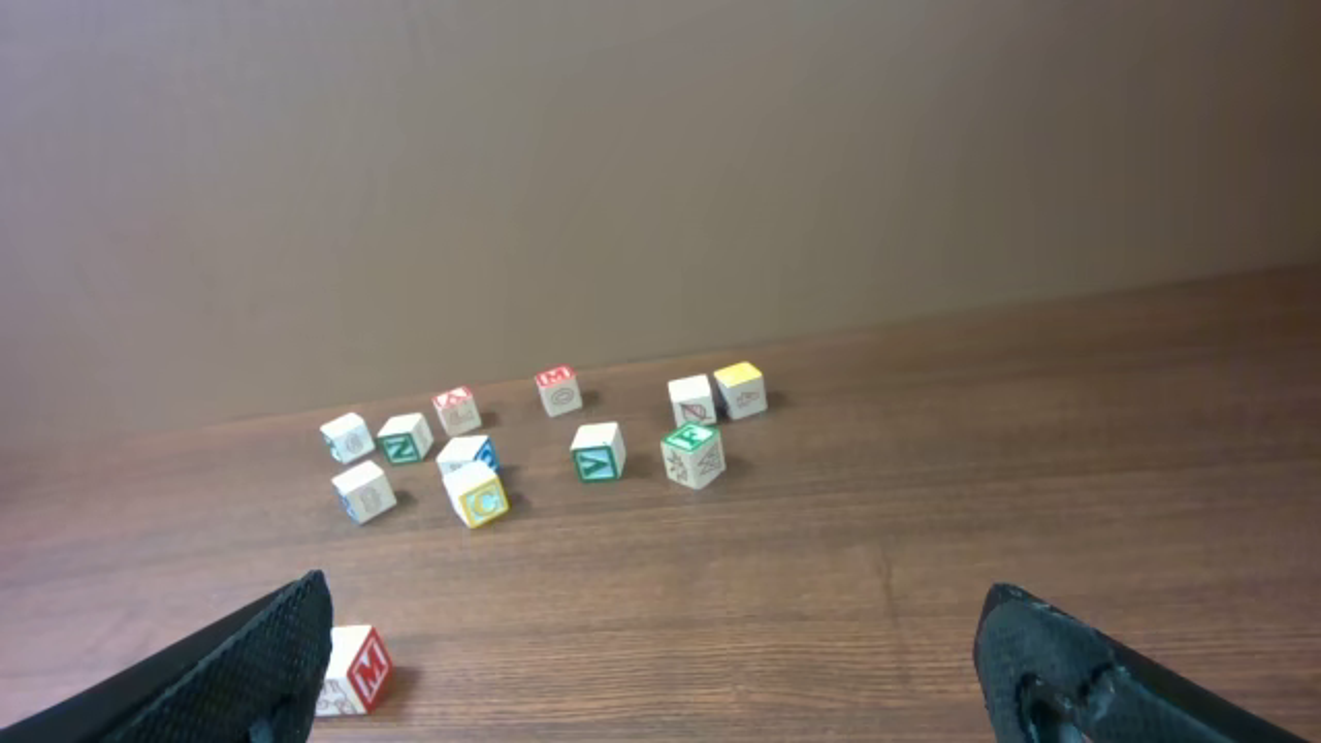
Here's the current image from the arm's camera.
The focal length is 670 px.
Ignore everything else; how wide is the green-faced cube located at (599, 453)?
Approximately 36 millimeters
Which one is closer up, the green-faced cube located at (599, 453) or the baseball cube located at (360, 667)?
The baseball cube
